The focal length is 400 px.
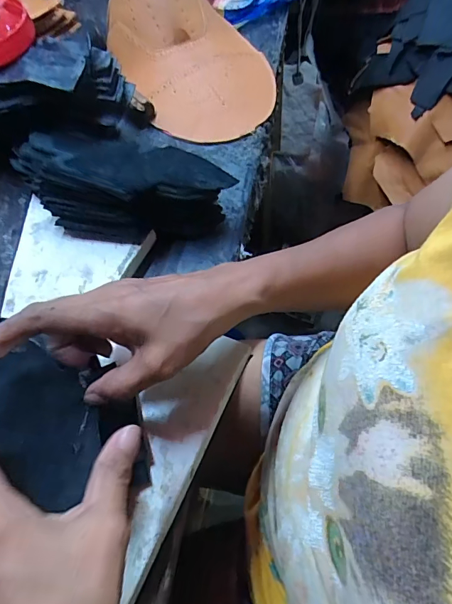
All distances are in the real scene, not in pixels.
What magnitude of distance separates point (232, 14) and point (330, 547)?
674mm

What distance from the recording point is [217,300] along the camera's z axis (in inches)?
10.26

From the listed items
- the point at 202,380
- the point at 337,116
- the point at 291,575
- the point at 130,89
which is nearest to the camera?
the point at 291,575

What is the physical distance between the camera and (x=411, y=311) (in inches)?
7.35

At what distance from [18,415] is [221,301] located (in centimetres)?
14.9

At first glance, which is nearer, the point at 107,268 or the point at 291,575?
the point at 291,575

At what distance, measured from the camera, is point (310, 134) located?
1.16m

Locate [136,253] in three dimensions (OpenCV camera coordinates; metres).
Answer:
(-0.083, -0.045, 0.382)

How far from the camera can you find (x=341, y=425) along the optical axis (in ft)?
0.69

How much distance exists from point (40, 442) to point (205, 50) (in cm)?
48.6

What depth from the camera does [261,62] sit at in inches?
21.19

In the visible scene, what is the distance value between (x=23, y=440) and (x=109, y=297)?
0.346ft

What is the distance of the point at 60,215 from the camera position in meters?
0.39

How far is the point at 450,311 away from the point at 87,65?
0.40m

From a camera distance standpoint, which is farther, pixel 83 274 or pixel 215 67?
pixel 215 67

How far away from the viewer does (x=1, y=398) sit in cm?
27.2

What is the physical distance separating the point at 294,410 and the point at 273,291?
92 mm

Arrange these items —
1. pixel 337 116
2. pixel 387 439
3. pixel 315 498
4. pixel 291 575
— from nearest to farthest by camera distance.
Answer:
pixel 387 439 < pixel 315 498 < pixel 291 575 < pixel 337 116

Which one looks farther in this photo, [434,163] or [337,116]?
[337,116]

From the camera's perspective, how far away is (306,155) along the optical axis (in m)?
1.14

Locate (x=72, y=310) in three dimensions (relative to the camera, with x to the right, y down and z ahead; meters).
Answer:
(-0.089, 0.005, 0.242)

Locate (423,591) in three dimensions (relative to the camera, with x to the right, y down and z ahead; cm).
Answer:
(7.4, 10.9, 14.8)

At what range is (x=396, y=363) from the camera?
0.606ft
